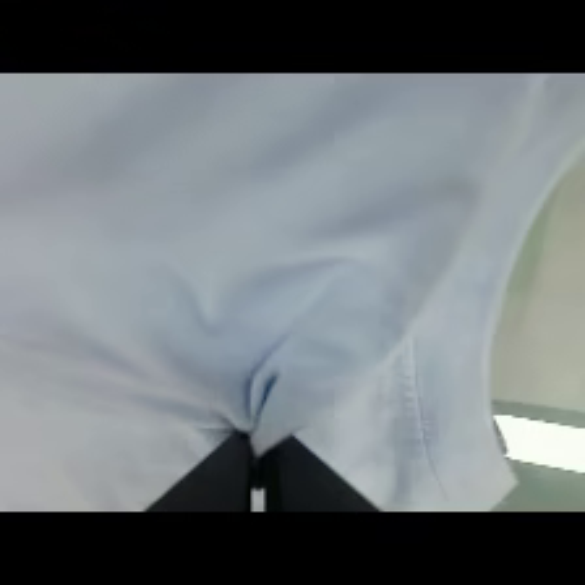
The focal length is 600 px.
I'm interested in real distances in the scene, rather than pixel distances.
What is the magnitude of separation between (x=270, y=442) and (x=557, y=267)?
0.10 m

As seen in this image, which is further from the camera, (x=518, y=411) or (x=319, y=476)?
(x=518, y=411)

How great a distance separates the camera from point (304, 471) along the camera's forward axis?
15.4 centimetres

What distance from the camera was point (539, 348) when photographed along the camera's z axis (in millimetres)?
192

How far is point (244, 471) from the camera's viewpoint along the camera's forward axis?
156 mm

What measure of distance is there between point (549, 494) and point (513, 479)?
0.045 ft

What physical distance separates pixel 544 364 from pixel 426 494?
69 millimetres

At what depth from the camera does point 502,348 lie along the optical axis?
7.77 inches

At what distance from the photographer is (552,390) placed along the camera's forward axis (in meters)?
0.20

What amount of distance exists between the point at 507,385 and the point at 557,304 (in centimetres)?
3.2

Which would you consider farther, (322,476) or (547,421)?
(547,421)

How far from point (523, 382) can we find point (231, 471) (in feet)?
0.35

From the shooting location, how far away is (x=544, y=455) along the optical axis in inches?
8.36

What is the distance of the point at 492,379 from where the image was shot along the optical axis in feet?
0.67

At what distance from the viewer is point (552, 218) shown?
175mm

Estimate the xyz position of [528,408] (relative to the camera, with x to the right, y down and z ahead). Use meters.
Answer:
(0.093, 0.028, 0.203)

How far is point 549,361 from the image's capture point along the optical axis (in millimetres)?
194

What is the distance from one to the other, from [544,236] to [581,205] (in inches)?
0.52

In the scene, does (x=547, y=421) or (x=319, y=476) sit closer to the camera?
(x=319, y=476)

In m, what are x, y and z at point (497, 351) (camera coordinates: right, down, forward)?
(0.081, 0.009, 0.198)

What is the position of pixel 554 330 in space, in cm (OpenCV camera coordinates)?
(9.4, 0.2, 18.8)
